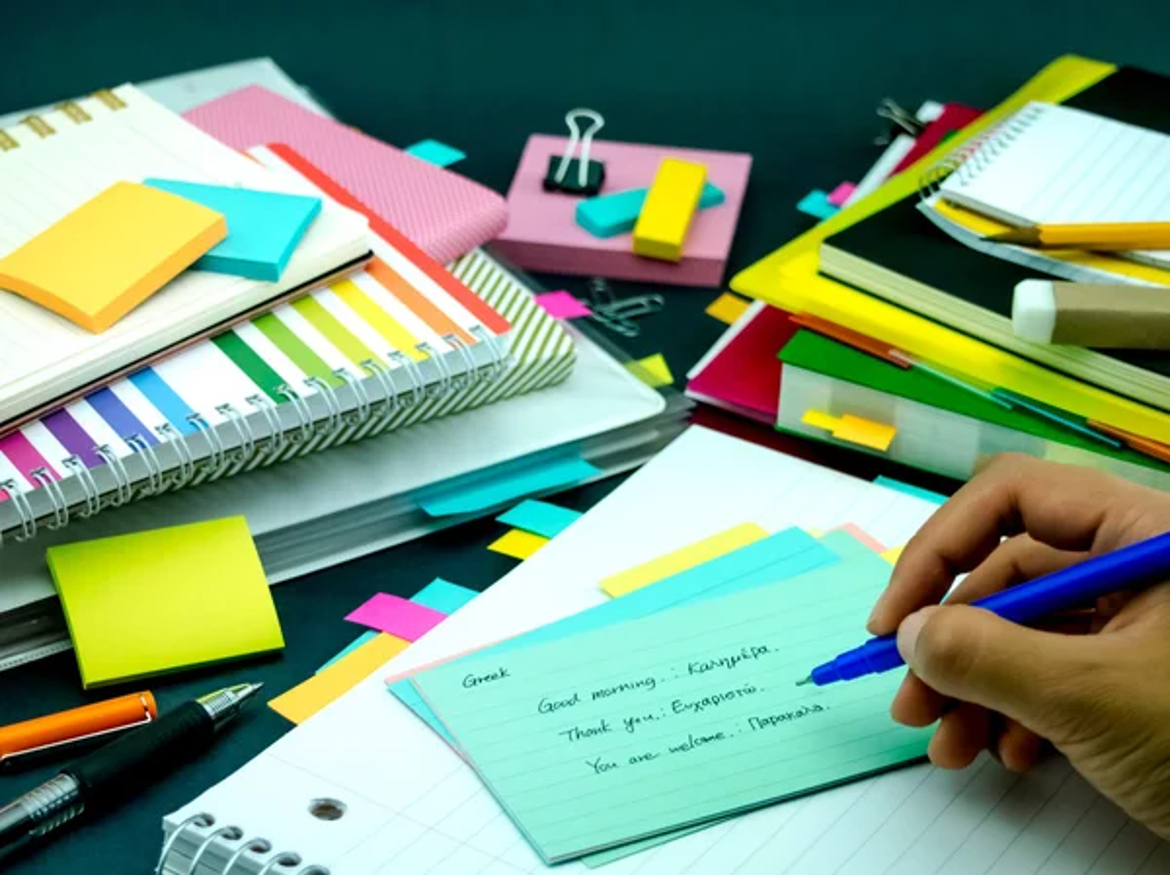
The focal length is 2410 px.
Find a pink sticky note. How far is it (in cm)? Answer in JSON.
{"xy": [396, 616], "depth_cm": 76.4}
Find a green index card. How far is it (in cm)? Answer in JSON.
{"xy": [675, 712], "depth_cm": 69.5}
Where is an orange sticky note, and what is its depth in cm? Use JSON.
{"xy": [338, 679], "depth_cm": 73.8}
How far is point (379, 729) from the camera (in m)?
0.69
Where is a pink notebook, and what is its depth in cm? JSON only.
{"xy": [363, 168], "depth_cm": 93.8}
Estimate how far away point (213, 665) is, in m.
0.75
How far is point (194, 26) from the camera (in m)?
1.14
